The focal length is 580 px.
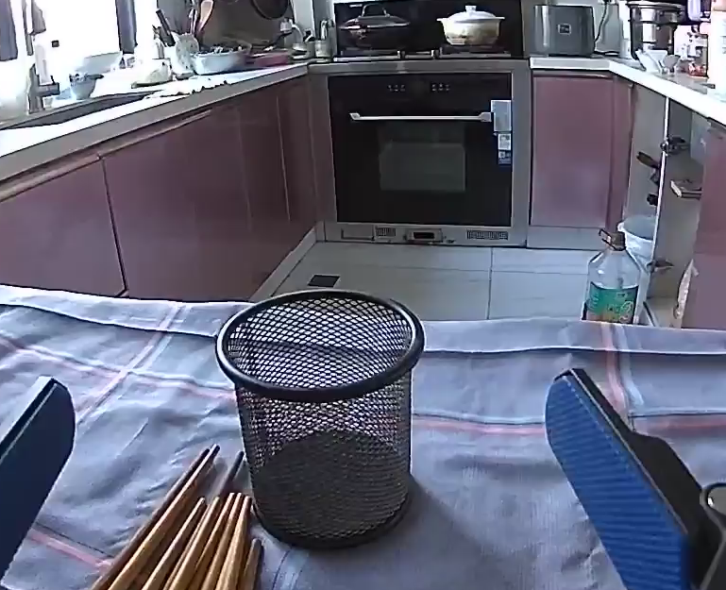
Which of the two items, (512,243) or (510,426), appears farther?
(512,243)

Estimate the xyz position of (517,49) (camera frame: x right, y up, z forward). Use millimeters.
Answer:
(721, 1082, 2385)

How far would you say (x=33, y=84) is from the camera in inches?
55.02

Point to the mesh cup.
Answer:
(323, 418)

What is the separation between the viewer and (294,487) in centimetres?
25.0

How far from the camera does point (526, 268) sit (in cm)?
227.2

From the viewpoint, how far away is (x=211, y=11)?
84.55 inches

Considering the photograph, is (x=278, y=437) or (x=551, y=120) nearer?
(x=278, y=437)

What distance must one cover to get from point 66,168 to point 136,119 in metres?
0.27

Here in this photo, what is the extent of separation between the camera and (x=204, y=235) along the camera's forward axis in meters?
1.59

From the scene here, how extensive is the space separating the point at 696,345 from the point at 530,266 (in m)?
1.94

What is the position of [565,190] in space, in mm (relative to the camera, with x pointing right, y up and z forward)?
(848, 415, 2287)

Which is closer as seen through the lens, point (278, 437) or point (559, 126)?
point (278, 437)

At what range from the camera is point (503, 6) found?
236.5 centimetres

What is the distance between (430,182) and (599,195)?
728 mm

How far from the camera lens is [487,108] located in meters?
2.20

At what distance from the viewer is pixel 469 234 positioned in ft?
8.11

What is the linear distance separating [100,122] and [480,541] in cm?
110.5
